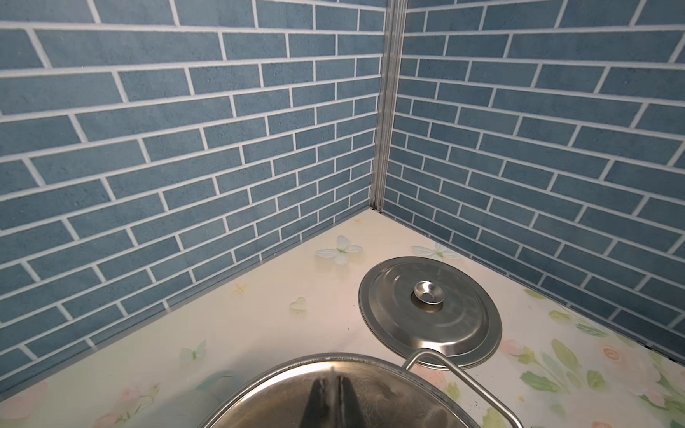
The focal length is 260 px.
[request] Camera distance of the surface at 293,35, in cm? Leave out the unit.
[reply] 49.0
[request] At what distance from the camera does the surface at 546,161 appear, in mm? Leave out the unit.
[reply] 526
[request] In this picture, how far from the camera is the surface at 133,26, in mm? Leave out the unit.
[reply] 338
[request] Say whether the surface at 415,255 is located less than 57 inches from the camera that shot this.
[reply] Yes.
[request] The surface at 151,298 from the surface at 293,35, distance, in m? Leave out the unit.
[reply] 0.526
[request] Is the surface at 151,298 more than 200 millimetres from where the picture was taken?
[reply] Yes.
